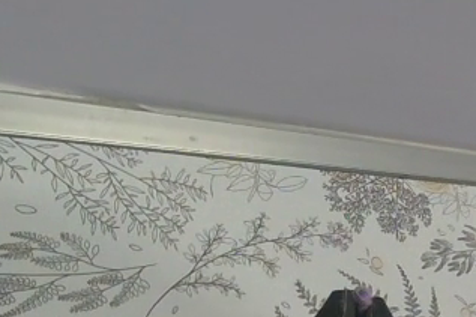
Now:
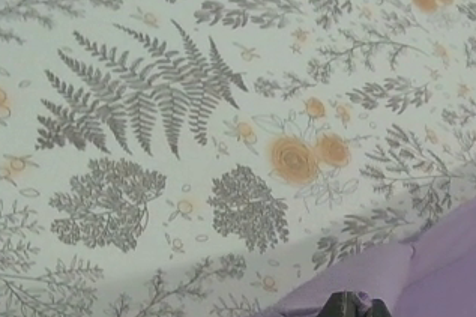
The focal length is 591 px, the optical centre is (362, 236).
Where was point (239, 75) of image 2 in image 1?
out of view
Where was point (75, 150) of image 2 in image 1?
out of view
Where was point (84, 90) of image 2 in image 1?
out of view
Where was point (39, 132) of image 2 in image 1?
out of view
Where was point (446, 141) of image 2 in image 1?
out of view
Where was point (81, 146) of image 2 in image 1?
out of view
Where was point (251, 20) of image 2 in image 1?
out of view
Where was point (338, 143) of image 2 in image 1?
out of view
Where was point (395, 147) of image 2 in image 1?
out of view
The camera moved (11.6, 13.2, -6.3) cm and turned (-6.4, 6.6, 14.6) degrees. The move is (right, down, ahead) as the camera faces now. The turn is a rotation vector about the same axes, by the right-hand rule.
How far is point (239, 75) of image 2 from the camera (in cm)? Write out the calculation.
In image 1: out of view, so can't triangulate
Depth ~ 43.7 cm
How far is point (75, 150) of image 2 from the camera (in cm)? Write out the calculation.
In image 1: out of view, so can't triangulate
Depth ~ 34.5 cm
